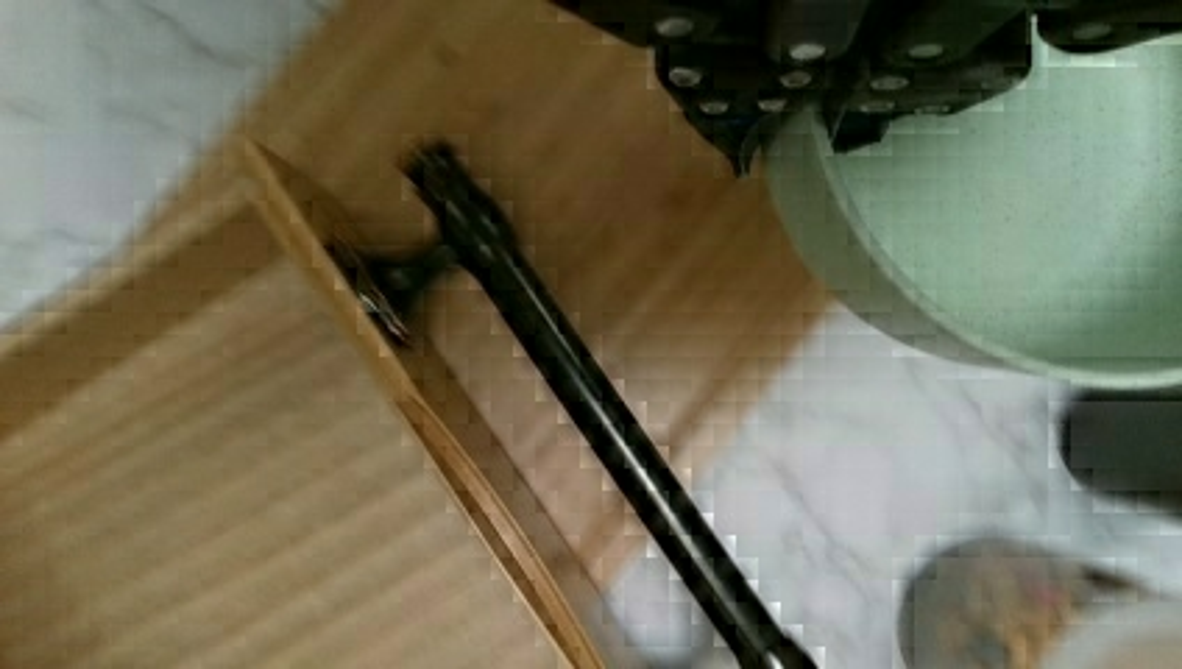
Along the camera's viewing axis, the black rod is 35 centimetres out.
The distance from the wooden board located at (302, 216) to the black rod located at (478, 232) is 7 centimetres.
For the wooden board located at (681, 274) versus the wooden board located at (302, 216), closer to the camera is the wooden board located at (302, 216).
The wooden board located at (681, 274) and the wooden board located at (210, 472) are 24 centimetres apart.
